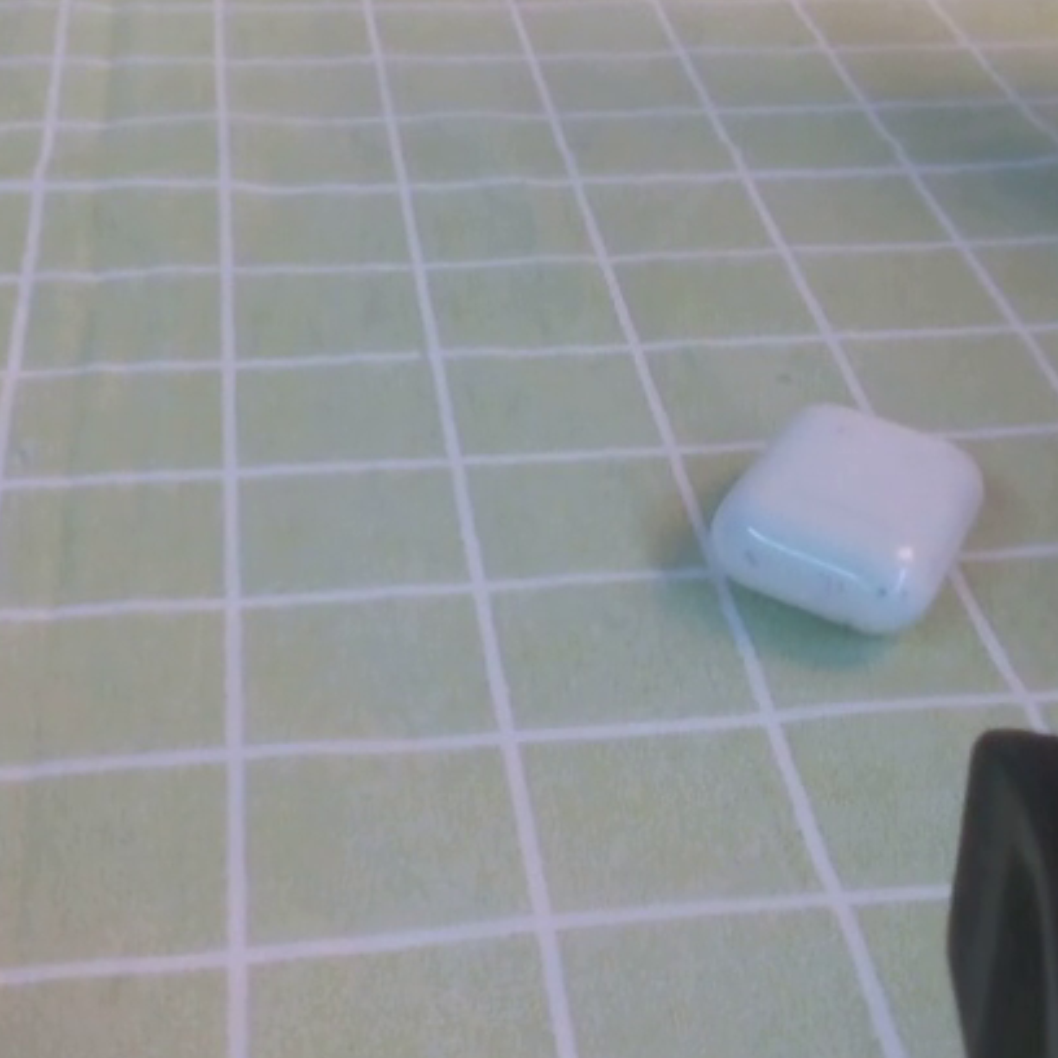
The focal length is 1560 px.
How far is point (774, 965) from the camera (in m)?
0.25
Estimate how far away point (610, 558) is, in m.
0.32
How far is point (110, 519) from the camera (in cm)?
32.0
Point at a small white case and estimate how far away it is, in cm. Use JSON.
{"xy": [849, 522], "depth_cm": 29.8}
